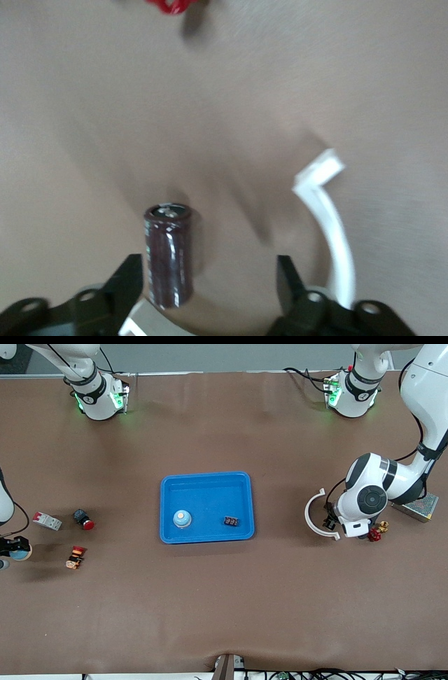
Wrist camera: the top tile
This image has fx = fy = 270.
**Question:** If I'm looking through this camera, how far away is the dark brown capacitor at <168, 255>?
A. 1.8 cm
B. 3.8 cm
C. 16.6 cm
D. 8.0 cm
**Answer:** C.

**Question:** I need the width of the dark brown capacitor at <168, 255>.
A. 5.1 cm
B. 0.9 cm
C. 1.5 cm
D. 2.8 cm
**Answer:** D.

